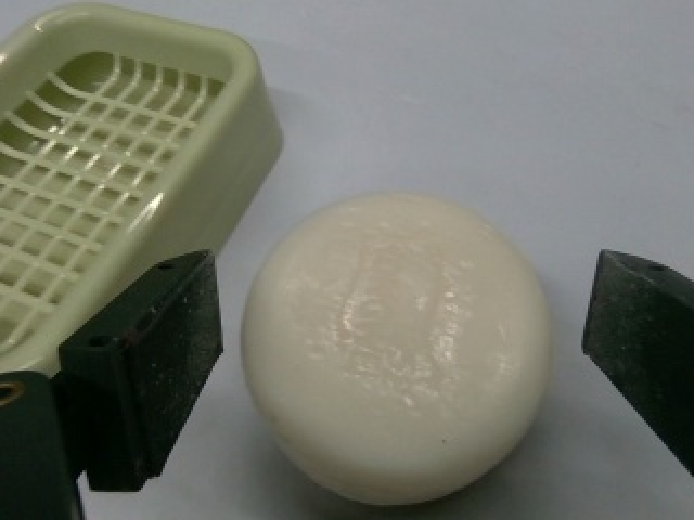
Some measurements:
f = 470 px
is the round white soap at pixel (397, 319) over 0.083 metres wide nope
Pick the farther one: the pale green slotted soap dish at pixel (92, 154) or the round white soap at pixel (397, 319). the pale green slotted soap dish
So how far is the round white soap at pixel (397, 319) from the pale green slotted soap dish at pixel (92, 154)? 11.5 centimetres
